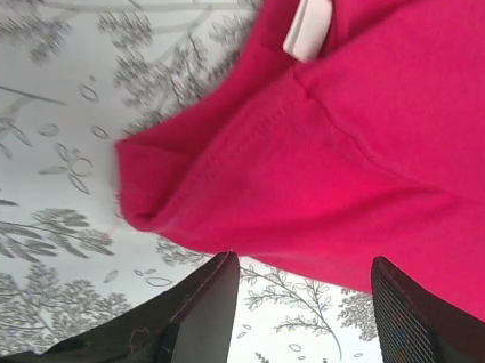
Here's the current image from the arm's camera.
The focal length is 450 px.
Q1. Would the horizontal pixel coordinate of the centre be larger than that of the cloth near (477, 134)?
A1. No.

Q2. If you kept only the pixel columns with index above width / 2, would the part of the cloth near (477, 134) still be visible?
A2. Yes.

